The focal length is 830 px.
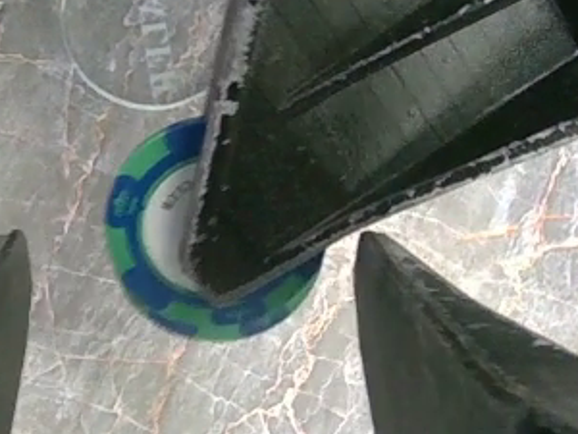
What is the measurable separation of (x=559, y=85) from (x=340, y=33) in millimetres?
34

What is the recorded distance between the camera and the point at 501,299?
11.25 inches

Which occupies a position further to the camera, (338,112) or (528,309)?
(528,309)

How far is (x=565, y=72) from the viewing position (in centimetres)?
12.9

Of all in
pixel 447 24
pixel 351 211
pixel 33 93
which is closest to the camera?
pixel 447 24

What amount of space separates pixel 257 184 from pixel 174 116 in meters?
0.13

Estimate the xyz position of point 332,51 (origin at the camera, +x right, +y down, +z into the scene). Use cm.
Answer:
(0.6, -2.5, 12.7)

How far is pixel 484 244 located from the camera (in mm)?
285

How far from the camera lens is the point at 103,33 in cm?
25.7

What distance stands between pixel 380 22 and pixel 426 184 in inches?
1.06

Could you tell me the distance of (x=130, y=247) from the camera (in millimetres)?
147

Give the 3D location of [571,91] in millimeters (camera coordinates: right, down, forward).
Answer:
(41, -19, 126)

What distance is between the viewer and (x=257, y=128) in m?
0.13

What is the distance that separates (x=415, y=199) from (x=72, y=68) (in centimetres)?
15.7

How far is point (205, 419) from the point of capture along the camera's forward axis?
0.26m

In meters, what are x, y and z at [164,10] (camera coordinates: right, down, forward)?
(-0.040, -0.066, 0.261)

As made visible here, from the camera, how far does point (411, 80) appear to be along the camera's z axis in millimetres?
131

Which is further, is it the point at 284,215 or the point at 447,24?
the point at 284,215

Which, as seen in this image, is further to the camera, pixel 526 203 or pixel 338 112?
pixel 526 203

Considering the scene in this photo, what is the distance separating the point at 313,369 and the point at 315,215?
0.14m

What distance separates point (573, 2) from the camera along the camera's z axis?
121mm

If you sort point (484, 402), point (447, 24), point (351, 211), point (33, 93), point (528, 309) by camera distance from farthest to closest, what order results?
1. point (528, 309)
2. point (33, 93)
3. point (351, 211)
4. point (447, 24)
5. point (484, 402)

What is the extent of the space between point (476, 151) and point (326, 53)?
0.03 meters
